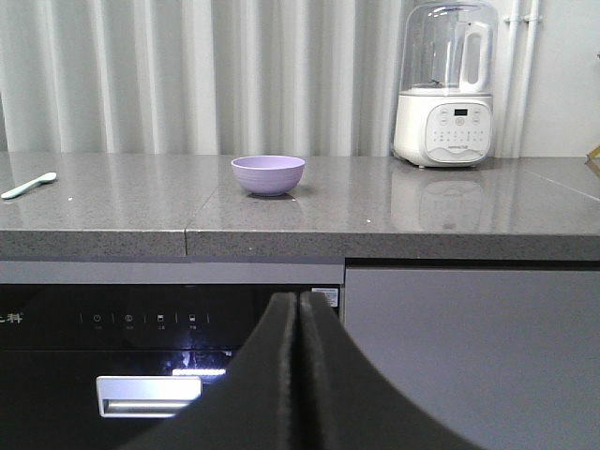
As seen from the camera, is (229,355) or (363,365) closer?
(363,365)

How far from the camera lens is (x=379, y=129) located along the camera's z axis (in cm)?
125.7

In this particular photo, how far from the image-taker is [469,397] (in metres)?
0.734

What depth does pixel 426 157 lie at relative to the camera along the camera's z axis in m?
1.049

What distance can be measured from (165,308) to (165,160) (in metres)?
0.541

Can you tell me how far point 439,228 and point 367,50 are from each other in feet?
2.294

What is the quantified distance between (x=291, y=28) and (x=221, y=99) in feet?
0.830

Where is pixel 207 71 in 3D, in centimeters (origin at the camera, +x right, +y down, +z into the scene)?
(-23.4, -35.6, 119.6)

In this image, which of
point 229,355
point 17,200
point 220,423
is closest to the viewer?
point 220,423

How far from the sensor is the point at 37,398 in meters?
0.736

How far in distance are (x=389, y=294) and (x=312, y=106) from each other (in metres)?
0.683

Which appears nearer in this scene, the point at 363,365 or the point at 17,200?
the point at 363,365

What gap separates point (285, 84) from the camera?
48.22 inches

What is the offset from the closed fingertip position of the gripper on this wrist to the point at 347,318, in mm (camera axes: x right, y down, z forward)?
(72, 131, 575)

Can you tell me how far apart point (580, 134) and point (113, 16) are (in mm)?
1238

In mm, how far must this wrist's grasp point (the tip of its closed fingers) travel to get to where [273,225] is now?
548

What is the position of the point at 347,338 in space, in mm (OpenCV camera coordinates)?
(10, 26, 93)

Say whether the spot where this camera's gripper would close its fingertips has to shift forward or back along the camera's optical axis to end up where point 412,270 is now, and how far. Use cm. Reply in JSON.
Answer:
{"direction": "forward", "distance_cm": 54.7}

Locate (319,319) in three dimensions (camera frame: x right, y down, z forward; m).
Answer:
(0.004, 0.023, 0.100)

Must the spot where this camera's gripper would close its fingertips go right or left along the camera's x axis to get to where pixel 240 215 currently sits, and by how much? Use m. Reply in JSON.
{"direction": "left", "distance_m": 0.090}

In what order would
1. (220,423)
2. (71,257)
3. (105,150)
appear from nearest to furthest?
1. (220,423)
2. (71,257)
3. (105,150)

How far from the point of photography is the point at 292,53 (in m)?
1.190

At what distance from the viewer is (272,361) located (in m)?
0.083

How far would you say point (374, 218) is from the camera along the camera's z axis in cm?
70.4

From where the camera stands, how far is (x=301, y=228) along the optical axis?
66.0 cm

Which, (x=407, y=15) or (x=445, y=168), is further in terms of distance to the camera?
(x=407, y=15)

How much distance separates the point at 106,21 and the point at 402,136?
78.5 cm
